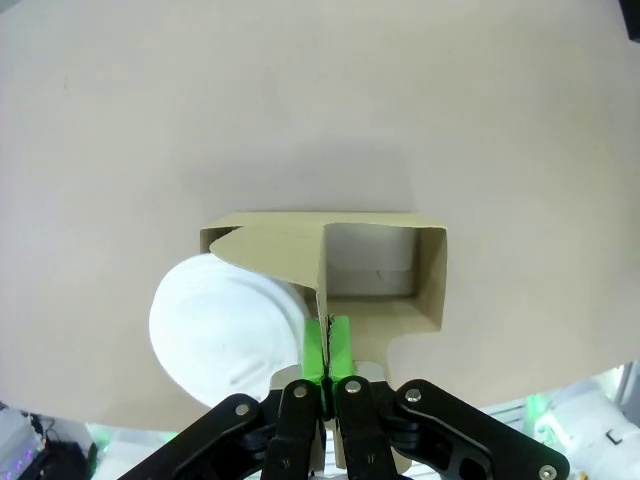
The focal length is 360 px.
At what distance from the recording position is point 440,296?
11.87 inches

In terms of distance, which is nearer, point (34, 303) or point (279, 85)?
point (279, 85)

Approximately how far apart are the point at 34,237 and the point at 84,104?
0.571ft

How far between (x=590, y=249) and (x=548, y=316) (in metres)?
0.094

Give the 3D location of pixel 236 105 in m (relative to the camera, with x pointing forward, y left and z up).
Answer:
(0.320, 0.079, 0.132)

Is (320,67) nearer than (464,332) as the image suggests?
Yes

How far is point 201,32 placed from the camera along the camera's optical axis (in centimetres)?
30.5

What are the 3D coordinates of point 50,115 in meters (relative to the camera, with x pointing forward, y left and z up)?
(0.320, 0.313, 0.151)

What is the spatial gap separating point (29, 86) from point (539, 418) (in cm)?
95.6

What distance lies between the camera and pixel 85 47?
0.999ft

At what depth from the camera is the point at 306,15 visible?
301 millimetres

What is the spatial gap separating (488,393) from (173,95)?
47.8cm

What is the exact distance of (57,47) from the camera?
11.93 inches

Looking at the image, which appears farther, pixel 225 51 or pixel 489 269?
pixel 489 269

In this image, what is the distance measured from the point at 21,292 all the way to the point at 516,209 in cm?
60.7

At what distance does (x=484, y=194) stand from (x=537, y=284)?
12.3 cm

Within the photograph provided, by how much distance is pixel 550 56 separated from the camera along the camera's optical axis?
0.986ft

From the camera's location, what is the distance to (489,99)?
12.35 inches

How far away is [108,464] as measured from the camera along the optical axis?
42.5 centimetres

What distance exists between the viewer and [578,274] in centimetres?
34.7

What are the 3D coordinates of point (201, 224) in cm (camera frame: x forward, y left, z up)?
(34.2, 11.6, 2.0)
